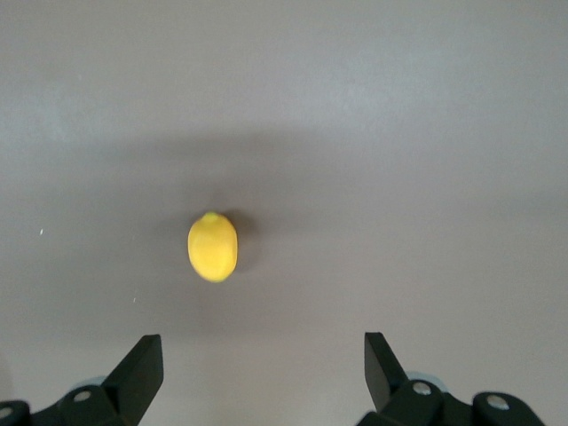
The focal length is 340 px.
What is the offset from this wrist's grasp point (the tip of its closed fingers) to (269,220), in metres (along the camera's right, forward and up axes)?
(-0.012, 0.302, 0.051)

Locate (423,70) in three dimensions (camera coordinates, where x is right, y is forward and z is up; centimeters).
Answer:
(16.5, 40.8, 17.2)

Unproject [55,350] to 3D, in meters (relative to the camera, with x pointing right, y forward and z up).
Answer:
(-0.365, 0.537, -0.214)

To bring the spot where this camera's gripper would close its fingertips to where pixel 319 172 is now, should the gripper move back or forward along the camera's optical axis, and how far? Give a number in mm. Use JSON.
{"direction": "forward", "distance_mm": 282}

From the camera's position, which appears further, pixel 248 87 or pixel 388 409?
pixel 248 87

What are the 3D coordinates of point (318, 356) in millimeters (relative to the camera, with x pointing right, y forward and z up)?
(48, 520, -216)

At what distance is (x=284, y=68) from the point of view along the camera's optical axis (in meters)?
0.414

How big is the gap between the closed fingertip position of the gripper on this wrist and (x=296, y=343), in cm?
37.7

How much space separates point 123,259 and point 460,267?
0.474 metres

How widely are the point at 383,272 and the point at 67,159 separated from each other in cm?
45.7

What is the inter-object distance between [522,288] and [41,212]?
683 millimetres

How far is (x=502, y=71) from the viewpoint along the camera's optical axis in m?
0.405

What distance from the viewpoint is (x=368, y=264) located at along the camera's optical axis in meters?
0.477

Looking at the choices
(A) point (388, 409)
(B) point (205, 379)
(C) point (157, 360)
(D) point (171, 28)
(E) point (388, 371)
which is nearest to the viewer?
(A) point (388, 409)

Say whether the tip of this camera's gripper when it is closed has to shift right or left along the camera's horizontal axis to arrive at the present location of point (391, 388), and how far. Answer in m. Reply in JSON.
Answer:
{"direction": "right", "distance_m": 0.046}

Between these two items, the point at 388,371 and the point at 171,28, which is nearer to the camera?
the point at 388,371

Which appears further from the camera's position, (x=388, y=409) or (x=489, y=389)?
(x=489, y=389)

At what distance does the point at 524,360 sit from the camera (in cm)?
50.8

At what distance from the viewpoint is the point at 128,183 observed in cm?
46.0

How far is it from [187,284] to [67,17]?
370mm

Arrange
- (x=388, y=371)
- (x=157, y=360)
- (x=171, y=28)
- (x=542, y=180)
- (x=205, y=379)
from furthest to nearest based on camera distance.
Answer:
(x=205, y=379)
(x=542, y=180)
(x=171, y=28)
(x=157, y=360)
(x=388, y=371)

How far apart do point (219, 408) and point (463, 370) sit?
0.388 metres

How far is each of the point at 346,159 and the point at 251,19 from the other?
20.2cm

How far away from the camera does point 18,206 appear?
0.475 meters

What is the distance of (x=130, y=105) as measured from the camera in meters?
0.433

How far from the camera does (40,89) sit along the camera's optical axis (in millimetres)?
432

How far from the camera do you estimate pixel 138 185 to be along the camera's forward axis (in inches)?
18.14
